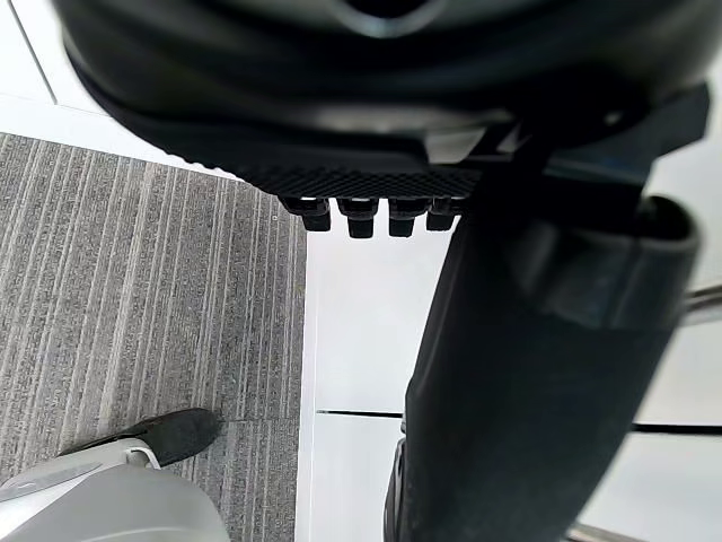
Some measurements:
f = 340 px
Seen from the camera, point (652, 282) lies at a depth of 4.2 cm.
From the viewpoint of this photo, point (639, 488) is 11.0 cm away.
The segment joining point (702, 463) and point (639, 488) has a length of 2.2 cm.
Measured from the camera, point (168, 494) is 19.7 cm away.
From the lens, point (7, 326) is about 47.5 cm away.
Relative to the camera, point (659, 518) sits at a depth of 10.4 cm.
